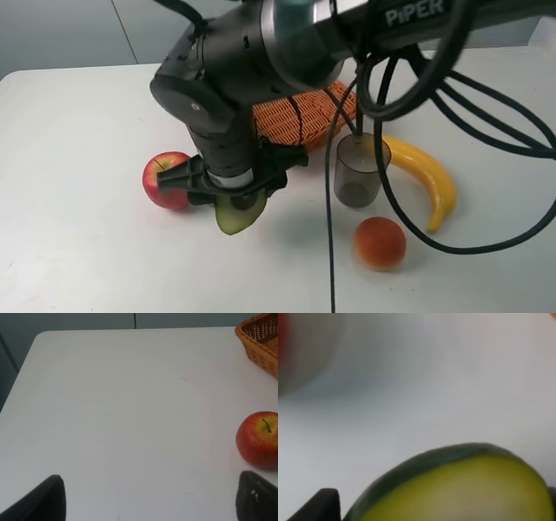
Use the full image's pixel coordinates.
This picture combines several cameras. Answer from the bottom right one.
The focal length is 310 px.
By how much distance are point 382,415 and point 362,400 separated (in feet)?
0.042

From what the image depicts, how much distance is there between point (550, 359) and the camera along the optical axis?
0.157 m

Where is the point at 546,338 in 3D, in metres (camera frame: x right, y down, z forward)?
(0.067, -0.040, 0.156)

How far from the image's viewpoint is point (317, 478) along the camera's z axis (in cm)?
16.6

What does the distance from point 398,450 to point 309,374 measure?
0.060m

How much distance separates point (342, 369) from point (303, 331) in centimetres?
2.7

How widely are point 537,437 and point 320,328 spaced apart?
126 millimetres

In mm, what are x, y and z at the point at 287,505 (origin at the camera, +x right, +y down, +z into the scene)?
(-68, 46, 169)

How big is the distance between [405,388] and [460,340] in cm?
3.7

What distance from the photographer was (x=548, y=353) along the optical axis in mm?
156

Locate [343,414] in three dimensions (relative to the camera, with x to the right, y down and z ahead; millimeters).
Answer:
(-37, -2, 161)

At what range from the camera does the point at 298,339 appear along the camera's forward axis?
0.158m

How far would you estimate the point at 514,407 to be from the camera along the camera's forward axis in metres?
0.160

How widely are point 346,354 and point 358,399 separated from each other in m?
0.024

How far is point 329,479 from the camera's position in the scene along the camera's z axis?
166 millimetres

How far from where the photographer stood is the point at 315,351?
159 millimetres

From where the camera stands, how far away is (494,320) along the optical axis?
15.4 centimetres

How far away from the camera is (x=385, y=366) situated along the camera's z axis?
156 millimetres
